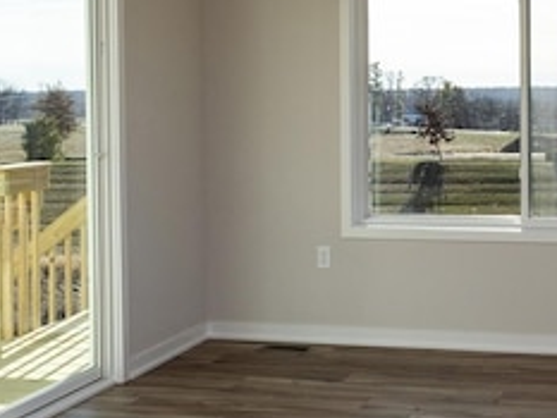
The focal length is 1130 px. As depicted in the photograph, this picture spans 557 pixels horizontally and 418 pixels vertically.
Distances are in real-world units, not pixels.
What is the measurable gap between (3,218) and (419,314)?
224 centimetres

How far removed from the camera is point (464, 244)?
564cm

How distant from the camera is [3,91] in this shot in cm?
439

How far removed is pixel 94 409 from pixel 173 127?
1.52 m

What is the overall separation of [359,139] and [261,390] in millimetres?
1509

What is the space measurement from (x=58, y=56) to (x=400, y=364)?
6.96ft

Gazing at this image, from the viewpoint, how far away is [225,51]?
233 inches

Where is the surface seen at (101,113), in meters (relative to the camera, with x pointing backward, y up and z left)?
(-5.06, 0.43, 0.78)

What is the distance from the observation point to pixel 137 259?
5.30m

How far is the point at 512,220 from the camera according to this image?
5641 millimetres

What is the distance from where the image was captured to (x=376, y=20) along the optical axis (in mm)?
5784

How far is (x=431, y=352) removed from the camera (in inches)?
221

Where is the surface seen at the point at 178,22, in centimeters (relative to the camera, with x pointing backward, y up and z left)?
(-564, 93, 50)

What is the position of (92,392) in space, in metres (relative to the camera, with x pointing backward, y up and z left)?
(-4.98, -0.78, 0.79)

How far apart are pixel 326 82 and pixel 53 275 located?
70.2 inches

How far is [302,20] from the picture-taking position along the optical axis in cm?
578

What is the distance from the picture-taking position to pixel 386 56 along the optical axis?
19.0 ft

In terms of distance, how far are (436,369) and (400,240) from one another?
755mm
